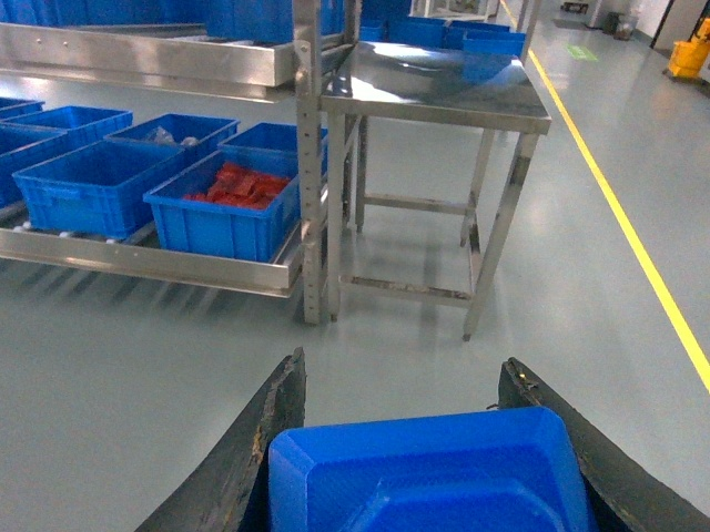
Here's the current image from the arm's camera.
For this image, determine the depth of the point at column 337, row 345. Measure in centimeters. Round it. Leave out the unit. 149
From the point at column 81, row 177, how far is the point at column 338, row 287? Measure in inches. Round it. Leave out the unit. 37
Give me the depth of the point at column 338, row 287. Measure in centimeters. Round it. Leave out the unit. 148
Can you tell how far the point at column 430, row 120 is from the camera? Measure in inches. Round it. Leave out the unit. 42
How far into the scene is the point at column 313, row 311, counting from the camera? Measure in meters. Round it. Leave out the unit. 1.50
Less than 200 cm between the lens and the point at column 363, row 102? yep
